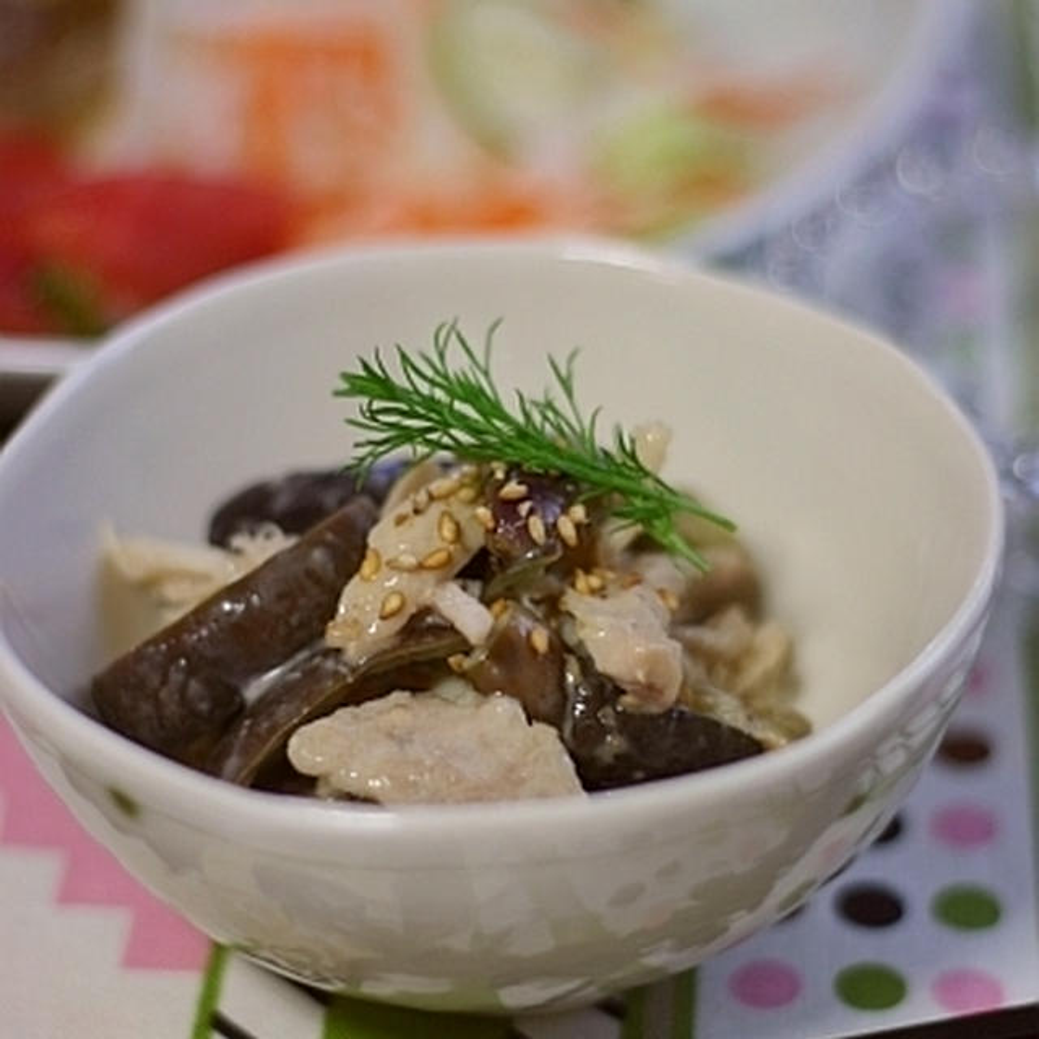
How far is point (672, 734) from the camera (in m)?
0.383
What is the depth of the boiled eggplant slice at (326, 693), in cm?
38.9
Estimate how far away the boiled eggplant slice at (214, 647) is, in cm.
39.8
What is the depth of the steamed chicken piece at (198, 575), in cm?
42.5
